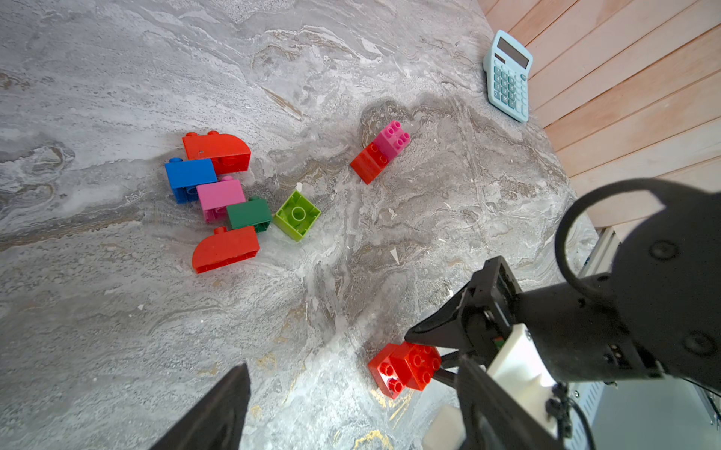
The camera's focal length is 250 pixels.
**Question:** Pulling the pink brick seen at (x=221, y=194) toward the side edge of the photo it's closest to: right or left?
A) right B) left
**Answer:** B

**Question:** Suppose you stand behind the camera facing the same way. Which shoulder, right or left, is the blue brick seen at (x=189, y=174) farther from?
A) right B) left
**Answer:** A

